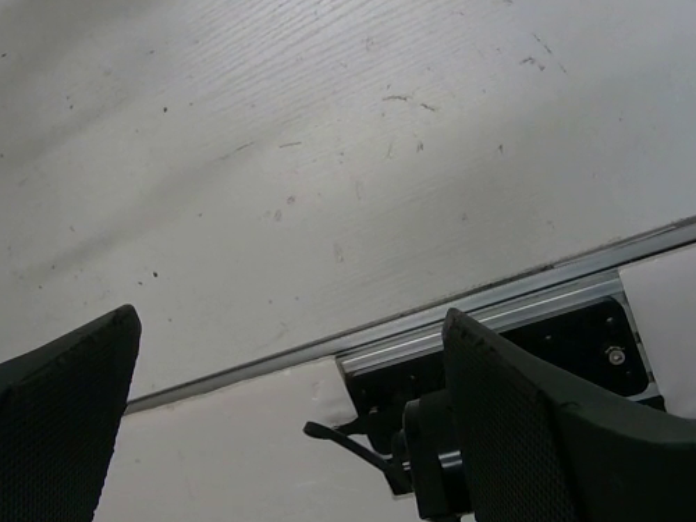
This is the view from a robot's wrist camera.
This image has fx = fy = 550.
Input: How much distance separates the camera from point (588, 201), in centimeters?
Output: It's roughly 36.1 centimeters from the lens.
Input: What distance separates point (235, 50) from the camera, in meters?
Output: It's 0.378 meters away.
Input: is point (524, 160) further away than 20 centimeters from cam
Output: Yep.
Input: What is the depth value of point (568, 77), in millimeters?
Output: About 345 millimeters.
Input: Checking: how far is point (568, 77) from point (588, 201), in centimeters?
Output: roughly 7.9 centimeters
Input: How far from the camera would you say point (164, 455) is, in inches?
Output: Roughly 18.8 inches from the viewpoint.
